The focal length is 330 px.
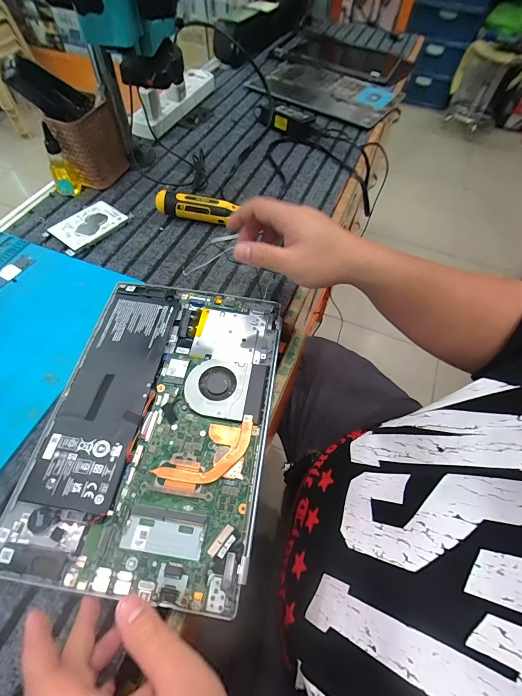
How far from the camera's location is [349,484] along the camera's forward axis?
1.219ft

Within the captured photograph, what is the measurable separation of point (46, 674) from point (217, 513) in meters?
0.146

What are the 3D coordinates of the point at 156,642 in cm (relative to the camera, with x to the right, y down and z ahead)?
(-6.7, 18.9, 21.3)

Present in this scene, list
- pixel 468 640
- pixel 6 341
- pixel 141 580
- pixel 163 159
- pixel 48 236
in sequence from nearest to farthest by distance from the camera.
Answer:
pixel 468 640, pixel 141 580, pixel 6 341, pixel 48 236, pixel 163 159

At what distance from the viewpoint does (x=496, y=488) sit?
234mm

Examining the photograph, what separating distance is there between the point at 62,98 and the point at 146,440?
48.3 centimetres

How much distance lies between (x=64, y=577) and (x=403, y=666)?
266mm

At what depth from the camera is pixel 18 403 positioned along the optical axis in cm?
36.3

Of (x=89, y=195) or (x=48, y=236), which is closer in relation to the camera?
(x=48, y=236)

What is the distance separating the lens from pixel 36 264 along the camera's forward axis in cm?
45.9

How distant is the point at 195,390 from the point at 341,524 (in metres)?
0.211

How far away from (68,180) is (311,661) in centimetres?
68.3

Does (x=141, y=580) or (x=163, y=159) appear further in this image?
(x=163, y=159)

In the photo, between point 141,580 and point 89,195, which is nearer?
point 141,580

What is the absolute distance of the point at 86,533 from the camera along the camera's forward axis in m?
0.291

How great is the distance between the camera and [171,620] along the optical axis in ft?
0.913

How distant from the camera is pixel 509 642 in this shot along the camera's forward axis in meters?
0.188

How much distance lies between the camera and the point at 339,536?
343mm

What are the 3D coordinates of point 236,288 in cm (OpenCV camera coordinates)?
(-3.5, -8.4, 46.4)

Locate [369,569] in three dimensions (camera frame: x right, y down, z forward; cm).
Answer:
(9.6, 19.7, 29.4)

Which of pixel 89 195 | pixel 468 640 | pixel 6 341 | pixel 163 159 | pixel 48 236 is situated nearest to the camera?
pixel 468 640

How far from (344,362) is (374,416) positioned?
11.9 cm

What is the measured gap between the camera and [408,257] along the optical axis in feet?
1.156
